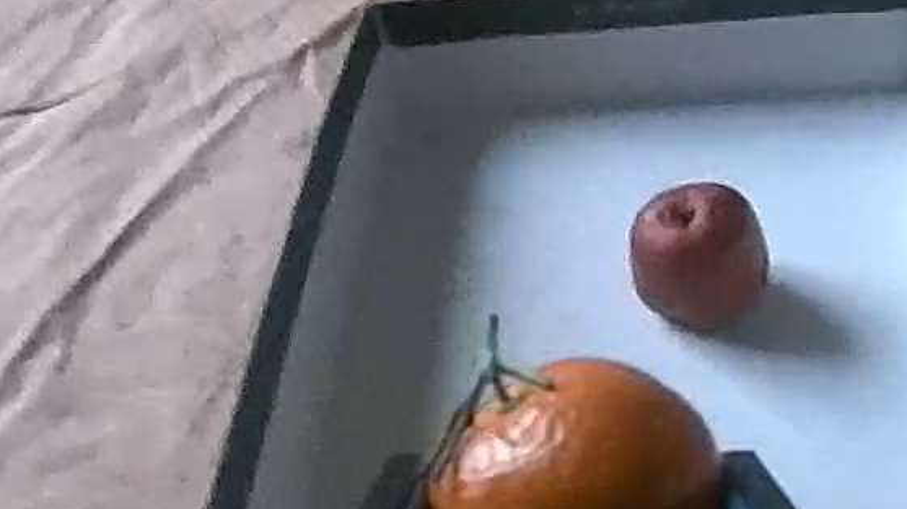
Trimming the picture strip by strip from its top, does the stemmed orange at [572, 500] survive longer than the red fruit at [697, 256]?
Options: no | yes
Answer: yes
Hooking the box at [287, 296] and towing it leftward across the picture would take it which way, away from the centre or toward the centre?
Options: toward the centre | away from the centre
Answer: away from the centre
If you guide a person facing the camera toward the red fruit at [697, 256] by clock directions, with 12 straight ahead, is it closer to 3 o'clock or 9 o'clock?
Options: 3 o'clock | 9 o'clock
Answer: 9 o'clock
